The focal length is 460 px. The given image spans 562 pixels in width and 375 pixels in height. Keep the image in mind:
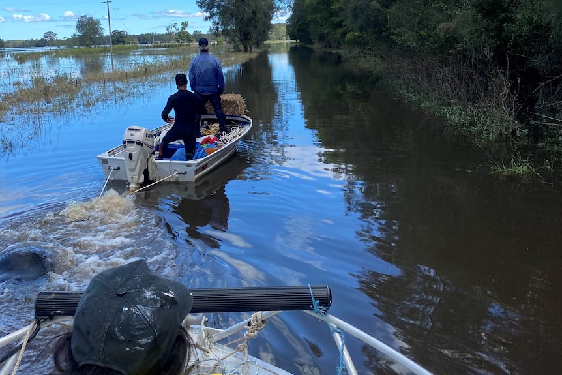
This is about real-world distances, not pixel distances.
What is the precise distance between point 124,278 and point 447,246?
486cm

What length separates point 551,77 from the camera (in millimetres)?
10430

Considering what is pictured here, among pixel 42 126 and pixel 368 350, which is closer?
pixel 368 350

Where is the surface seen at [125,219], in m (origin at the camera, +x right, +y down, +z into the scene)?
(-2.29, 0.47, 6.74)

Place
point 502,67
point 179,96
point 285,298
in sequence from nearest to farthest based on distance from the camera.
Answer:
point 285,298 < point 179,96 < point 502,67

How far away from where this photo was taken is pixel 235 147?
10328 millimetres

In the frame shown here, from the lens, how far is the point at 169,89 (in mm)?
22578

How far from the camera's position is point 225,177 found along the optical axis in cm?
901

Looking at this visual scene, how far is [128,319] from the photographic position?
145cm

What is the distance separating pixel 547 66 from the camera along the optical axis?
32.3 ft

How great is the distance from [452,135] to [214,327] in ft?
30.1

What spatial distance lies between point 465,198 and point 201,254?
13.9ft

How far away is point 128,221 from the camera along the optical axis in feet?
21.9

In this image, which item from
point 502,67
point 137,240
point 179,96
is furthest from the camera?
point 502,67

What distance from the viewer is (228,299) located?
80.4 inches

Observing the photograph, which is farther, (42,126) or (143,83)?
(143,83)

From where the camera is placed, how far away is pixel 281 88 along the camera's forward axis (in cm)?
2212

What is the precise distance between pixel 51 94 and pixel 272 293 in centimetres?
1968

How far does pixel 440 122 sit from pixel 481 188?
19.3ft

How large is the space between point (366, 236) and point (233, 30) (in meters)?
54.3

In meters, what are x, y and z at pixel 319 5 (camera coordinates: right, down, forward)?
(4.16, -19.83, 49.78)

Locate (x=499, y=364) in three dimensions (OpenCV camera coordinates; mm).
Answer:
(1730, 1402, 3611)

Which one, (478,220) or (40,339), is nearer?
(40,339)
